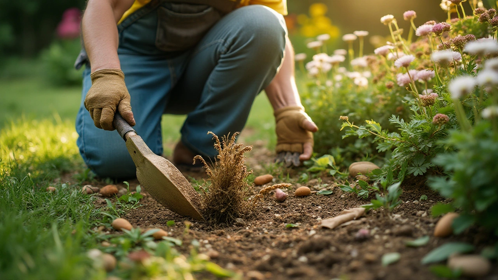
- Estimate depth: the blue jeans at pixel x=186, y=83.
- The camera is 121.6 cm from the blue jeans at pixel x=186, y=83.
- Estimate depth: the brown leather shoe at pixel x=184, y=157.
- The camera is 120.1 cm from the brown leather shoe at pixel x=184, y=157.
- Estimate depth: the brown work glove at pixel x=108, y=98.
- The camera is 91.5 cm from the brown work glove at pixel x=108, y=98.
